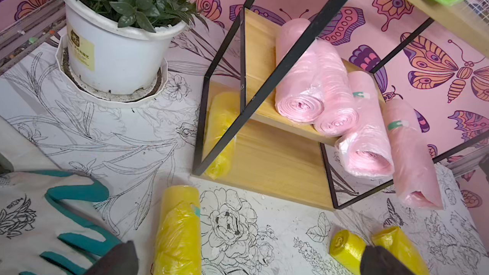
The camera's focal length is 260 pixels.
From the fingertips, the distance to the labelled yellow roll at (x=346, y=244) comes to 15 inches.
The horizontal offset in the image from the tool tip to the teal-fingered glove at (x=3, y=238) is 9 inches to the left.
The forward offset of the teal-fingered glove at (x=3, y=238) from the gripper's fingertips along the gripper's pointing direction is 4 inches.
